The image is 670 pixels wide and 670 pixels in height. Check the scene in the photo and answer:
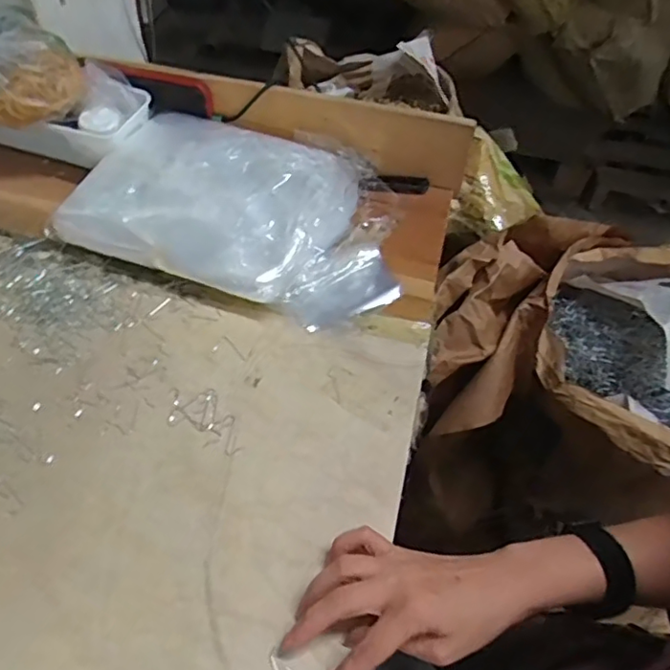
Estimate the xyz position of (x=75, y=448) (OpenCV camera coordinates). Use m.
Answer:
(-0.207, 0.090, 0.477)

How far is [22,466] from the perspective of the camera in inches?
18.35

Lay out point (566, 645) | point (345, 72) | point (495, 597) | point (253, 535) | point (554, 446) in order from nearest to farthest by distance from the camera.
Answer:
point (495, 597)
point (253, 535)
point (566, 645)
point (554, 446)
point (345, 72)

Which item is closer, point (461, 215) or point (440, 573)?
point (440, 573)

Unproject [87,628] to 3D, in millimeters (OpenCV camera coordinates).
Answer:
(-166, 197, 402)

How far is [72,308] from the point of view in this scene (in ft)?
1.83

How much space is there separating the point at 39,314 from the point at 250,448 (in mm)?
240

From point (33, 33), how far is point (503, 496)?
2.550 ft

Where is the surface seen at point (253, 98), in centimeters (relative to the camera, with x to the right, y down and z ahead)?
(-8.9, -25.7, 64.9)

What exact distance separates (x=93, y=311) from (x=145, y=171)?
15.3 centimetres

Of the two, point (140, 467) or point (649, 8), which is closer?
point (140, 467)

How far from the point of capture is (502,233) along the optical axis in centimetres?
64.2

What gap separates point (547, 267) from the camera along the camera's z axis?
696mm

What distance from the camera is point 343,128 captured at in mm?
655

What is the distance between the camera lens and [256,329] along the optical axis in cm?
55.7

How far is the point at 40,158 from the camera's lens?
2.223 ft

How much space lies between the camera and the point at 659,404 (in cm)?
64.5

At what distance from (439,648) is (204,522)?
0.19 m

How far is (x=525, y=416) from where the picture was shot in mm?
702

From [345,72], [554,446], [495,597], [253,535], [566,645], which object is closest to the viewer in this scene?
[495,597]

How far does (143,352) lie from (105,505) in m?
0.14

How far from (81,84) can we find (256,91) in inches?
7.08

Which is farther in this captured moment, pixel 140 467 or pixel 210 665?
pixel 140 467
